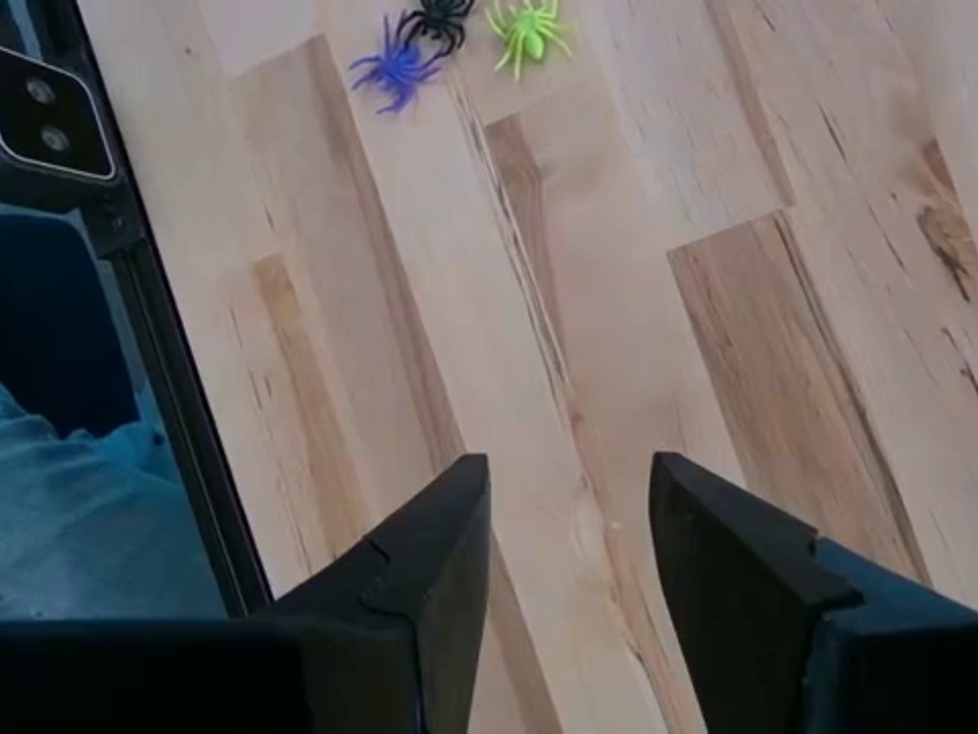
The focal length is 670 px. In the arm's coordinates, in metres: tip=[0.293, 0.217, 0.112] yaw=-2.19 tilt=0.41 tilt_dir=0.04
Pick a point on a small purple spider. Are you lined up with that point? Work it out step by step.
Small purple spider: pixel (396, 72)
Where the gripper would land: (639, 410)
Error right in the image ≈ -0.087 m
Error up in the image ≈ 0.120 m
Image right, in the arm's axes = (cos(yaw), sin(yaw)) = (cos(-2.19), sin(-2.19)) = (-0.580, -0.814)
Image up, in the arm's axes = (-sin(yaw), cos(yaw)) = (0.814, -0.580)
Move = error right · image right + error up · image up = -0.087 · (-0.580, -0.814) + 0.120 · (0.814, -0.580) = (0.148, 0.001) m
New position = tip + move = (0.293, 0.217) + (0.148, 0.001) = (0.441, 0.218) m
Distance to move = √(0.148² + 0.001²) = 0.148 m
Lined up (within 0.02 m)? 0.148 ≥ 0.02, so no
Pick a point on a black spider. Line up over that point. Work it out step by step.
Black spider: pixel (447, 31)
Where the gripper would land: (639, 410)
Error right in the image ≈ -0.067 m
Error up in the image ≈ 0.132 m
Image right, in the arm's axes = (cos(yaw), sin(yaw)) = (cos(-2.19), sin(-2.19)) = (-0.580, -0.814)
Image up, in the arm's axes = (-sin(yaw), cos(yaw)) = (0.814, -0.580)
Move = error right · image right + error up · image up = -0.067 · (-0.580, -0.814) + 0.132 · (0.814, -0.580) = (0.146, -0.022) m
New position = tip + move = (0.293, 0.217) + (0.146, -0.022) = (0.439, 0.195) m
Distance to move = √(0.146² + (-0.022)²) = 0.148 m
Already lined up (within 0.02 m)? 0.148 ≥ 0.02, so no
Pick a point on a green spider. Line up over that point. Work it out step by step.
Green spider: pixel (528, 31)
Where the gripper would land: (639, 410)
Error right in the image ≈ -0.037 m
Error up in the image ≈ 0.130 m
Image right, in the arm's axes = (cos(yaw), sin(yaw)) = (cos(-2.19), sin(-2.19)) = (-0.580, -0.814)
Image up, in the arm's axes = (-sin(yaw), cos(yaw)) = (0.814, -0.580)
Move = error right · image right + error up · image up = -0.037 · (-0.580, -0.814) + 0.130 · (0.814, -0.580) = (0.127, -0.045) m
New position = tip + move = (0.293, 0.217) + (0.127, -0.045) = (0.420, 0.172) m
Distance to move = √(0.127² + (-0.045)²) = 0.135 m
Already lined up (within 0.02 m)? 0.135 ≥ 0.02, so no
